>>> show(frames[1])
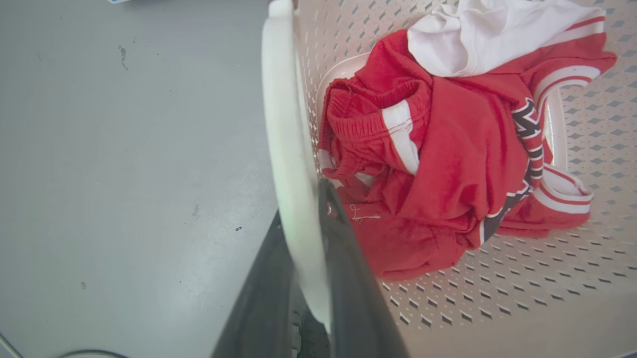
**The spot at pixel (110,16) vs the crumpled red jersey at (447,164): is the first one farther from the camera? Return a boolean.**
true

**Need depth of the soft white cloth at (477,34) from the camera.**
The camera is 7.4 inches from the soft white cloth at (477,34).

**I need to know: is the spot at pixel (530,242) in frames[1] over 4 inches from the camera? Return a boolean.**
true

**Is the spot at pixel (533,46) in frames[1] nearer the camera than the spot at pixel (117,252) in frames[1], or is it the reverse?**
the spot at pixel (533,46) in frames[1]

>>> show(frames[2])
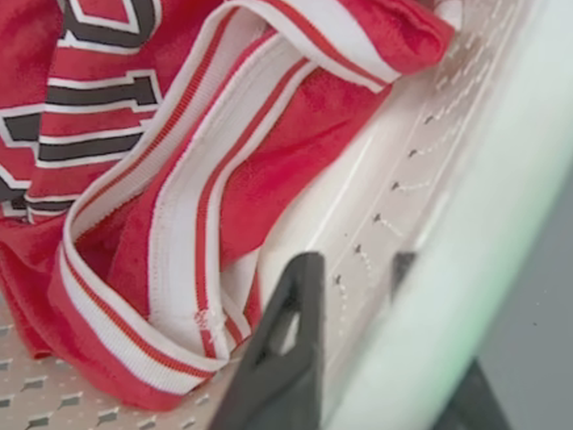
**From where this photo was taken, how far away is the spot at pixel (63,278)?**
Looks like 8.2 inches.

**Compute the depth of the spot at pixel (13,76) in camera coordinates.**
Looks like 8.0 inches.

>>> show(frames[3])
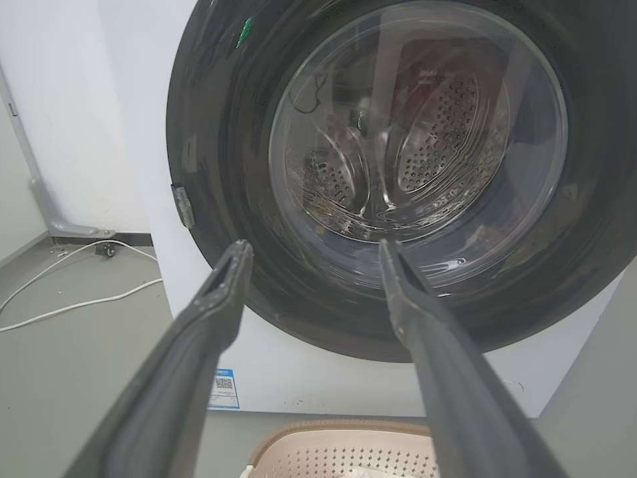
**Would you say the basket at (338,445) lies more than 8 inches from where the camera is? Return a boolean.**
true

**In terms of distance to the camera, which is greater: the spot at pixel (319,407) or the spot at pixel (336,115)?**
That's the spot at pixel (319,407).

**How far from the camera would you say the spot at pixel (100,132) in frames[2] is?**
8.3 inches, roughly.

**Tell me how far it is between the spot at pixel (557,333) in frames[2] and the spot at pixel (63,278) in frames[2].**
approx 6.8 inches

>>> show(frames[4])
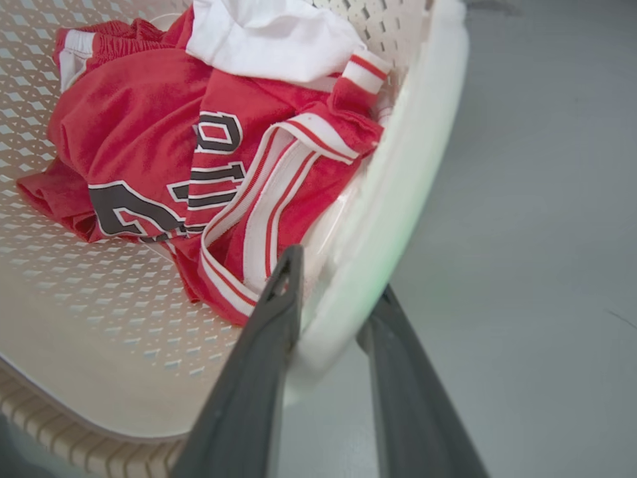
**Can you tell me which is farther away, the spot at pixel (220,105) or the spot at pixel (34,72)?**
The spot at pixel (34,72) sits farther back.

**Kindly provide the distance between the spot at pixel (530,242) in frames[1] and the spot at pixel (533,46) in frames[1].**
6.8 inches

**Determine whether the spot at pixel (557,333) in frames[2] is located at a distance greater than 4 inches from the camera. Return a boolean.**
true

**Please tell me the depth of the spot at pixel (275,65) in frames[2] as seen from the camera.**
8.0 inches from the camera.

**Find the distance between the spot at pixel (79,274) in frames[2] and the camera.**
It's roughly 8.2 inches from the lens.

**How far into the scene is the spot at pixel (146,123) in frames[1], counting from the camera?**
It's 9.5 inches away.

